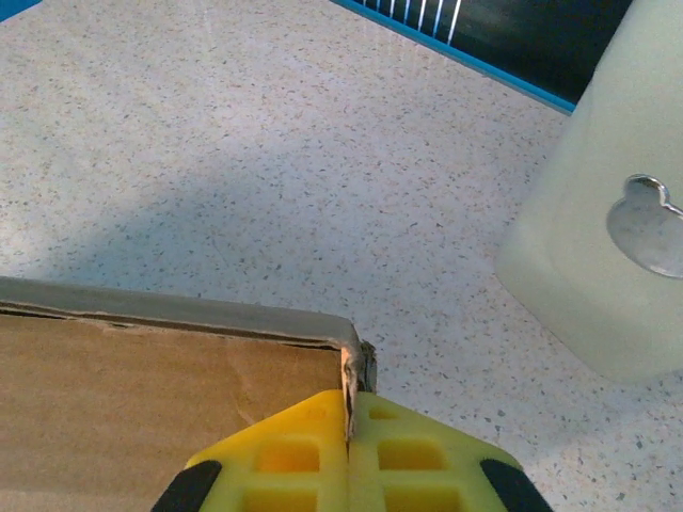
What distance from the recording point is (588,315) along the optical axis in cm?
22.8

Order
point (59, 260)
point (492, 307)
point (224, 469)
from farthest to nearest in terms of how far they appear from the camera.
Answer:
point (59, 260) → point (492, 307) → point (224, 469)

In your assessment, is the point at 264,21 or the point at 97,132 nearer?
the point at 97,132

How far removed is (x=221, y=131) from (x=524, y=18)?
28.1 cm

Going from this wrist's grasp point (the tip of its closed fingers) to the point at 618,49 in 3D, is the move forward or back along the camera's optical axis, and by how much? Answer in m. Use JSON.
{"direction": "forward", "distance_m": 0.051}

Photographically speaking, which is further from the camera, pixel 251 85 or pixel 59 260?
pixel 251 85

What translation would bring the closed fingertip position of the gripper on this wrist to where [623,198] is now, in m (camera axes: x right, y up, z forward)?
(0.113, 0.060, 0.076)

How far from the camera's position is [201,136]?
35.4 centimetres

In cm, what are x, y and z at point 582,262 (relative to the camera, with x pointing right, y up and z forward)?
(12.1, -0.1, 20.9)

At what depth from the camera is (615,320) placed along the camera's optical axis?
213 millimetres

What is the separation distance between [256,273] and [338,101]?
18.0 cm

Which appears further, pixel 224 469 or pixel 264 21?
pixel 264 21

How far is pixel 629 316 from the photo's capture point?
204 millimetres

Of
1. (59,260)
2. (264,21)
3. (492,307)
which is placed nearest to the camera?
(492,307)

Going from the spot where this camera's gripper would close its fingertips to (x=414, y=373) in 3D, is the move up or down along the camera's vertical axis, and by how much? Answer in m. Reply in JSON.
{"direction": "down", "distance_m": 0.036}

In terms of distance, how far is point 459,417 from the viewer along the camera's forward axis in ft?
0.804

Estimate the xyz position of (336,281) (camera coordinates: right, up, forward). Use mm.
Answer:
(-4, -14, 288)

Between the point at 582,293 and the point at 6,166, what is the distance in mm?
434

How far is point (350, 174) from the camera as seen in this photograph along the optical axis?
1.090 ft

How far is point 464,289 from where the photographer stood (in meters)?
0.284

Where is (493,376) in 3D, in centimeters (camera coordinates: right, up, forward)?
(9.3, -7.1, 25.6)

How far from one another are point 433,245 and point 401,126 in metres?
0.119

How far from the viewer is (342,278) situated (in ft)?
0.946

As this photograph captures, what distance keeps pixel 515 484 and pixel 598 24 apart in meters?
0.391

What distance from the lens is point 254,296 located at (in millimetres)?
284

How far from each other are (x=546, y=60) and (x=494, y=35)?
0.054 m

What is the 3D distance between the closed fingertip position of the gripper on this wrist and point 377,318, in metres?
0.183
